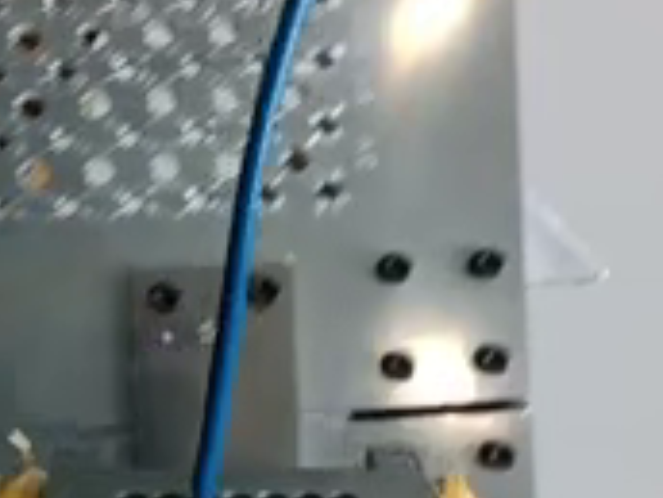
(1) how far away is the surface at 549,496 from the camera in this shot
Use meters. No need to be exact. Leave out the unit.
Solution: 0.41
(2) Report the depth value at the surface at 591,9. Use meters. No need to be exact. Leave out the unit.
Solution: 0.43
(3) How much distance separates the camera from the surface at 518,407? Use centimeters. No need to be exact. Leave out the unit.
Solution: 37
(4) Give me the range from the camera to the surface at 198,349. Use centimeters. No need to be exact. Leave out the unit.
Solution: 34
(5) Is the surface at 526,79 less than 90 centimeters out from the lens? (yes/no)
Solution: Yes
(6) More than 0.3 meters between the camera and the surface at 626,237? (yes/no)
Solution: Yes
